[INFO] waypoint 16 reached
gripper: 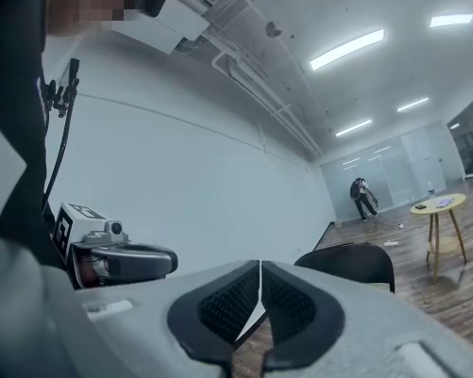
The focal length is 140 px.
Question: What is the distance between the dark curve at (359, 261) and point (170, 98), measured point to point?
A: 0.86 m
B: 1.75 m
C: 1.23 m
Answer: B

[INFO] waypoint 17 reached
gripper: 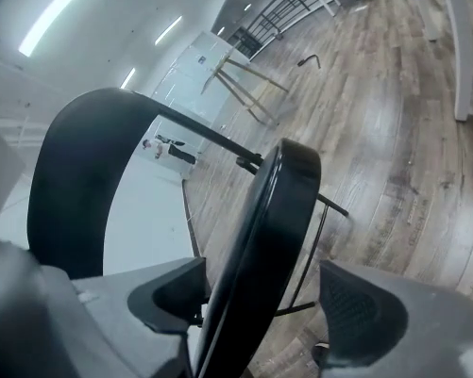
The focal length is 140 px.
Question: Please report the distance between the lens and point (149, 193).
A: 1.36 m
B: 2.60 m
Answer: B

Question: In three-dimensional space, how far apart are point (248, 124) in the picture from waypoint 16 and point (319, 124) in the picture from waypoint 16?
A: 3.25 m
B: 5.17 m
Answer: A

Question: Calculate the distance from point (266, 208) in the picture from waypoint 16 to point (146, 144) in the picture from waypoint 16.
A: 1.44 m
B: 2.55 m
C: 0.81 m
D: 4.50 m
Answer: A

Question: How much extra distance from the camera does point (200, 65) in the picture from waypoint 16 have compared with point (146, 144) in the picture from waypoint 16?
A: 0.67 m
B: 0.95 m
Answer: A

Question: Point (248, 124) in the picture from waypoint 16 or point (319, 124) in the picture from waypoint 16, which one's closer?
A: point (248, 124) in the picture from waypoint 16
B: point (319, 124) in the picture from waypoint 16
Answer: A

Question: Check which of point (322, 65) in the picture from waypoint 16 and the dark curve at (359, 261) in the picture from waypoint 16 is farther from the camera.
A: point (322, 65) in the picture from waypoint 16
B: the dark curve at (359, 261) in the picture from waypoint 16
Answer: A

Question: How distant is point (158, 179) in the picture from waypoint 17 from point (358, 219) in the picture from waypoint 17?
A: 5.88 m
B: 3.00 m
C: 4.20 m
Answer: C

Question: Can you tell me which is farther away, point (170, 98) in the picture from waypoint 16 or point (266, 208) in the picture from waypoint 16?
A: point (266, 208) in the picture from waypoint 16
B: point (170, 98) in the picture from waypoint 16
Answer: A

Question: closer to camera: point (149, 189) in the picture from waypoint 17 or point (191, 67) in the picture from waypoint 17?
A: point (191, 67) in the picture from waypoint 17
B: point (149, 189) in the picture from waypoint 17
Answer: B

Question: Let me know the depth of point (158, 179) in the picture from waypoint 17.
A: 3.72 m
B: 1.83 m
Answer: A

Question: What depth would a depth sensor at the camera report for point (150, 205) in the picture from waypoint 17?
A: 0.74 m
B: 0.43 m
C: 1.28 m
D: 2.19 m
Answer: D

